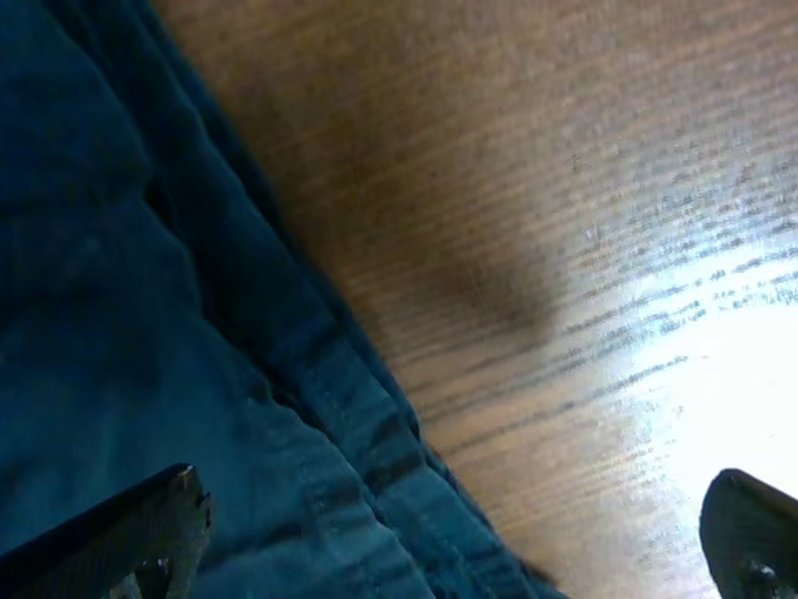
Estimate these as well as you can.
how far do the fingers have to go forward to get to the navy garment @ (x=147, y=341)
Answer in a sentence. Along where the gripper points, the separation between its tips and the navy garment is 0.029 m.
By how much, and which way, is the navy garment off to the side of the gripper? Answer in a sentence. Laterally, the navy garment lies away from the gripper tips by 0.066 m left.
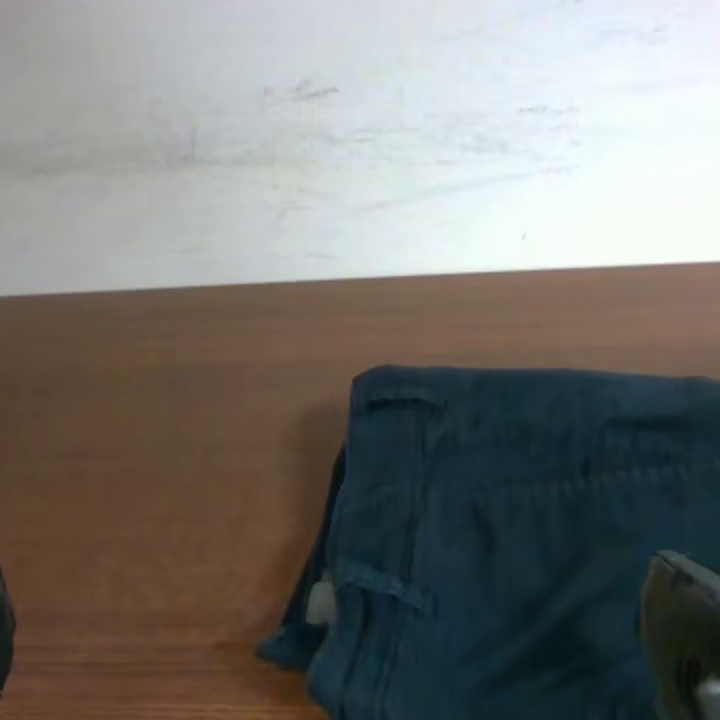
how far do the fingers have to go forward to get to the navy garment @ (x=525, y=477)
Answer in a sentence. Along where the gripper points, the separation between its tips and the navy garment is 0.225 m.
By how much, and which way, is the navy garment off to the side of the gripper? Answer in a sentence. Laterally, the navy garment lies away from the gripper tips by 0.108 m right.
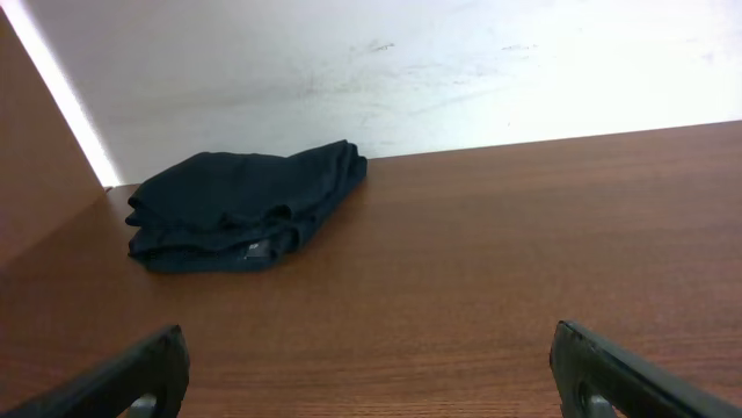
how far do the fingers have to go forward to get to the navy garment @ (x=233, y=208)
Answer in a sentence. Along where the gripper points, the separation between its tips and the navy garment is 0.357 m.
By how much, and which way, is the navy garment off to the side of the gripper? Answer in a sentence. Laterally, the navy garment lies away from the gripper tips by 0.176 m left.
